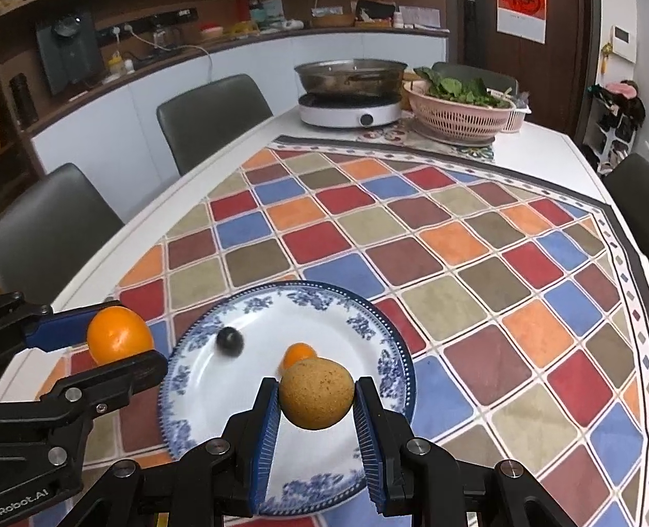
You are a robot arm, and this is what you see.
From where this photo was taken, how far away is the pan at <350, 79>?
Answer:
Approximately 57.5 cm
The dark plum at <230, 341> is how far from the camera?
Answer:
Approximately 26.8 cm
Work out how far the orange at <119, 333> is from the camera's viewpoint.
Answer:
Approximately 11.9 cm
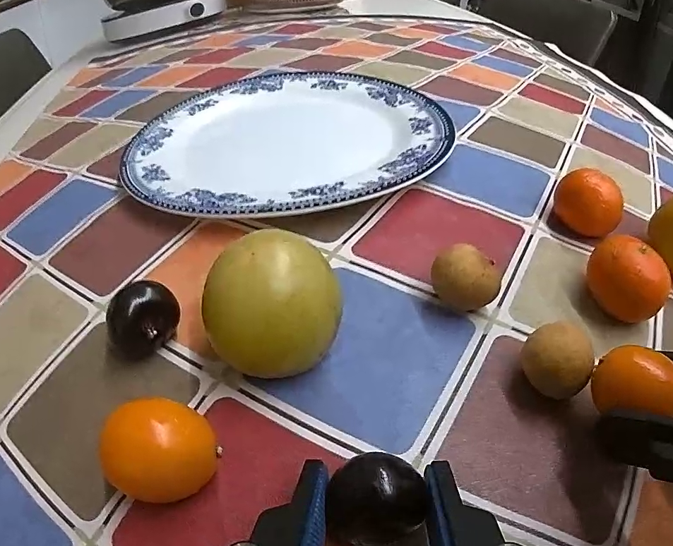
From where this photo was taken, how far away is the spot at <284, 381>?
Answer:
Approximately 15.1 cm
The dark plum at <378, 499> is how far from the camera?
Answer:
Approximately 9.5 cm
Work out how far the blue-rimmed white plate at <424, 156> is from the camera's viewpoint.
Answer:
Approximately 24.3 cm
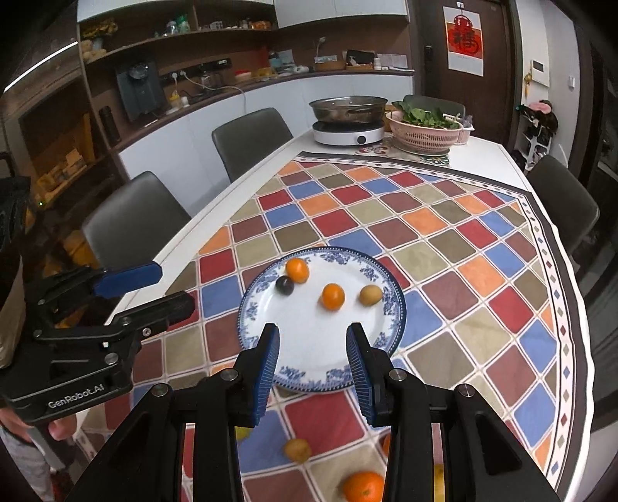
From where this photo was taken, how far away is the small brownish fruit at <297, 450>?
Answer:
Approximately 17.8 cm
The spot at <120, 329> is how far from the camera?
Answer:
Approximately 8.7 cm
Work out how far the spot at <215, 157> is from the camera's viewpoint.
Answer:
Approximately 108.4 cm
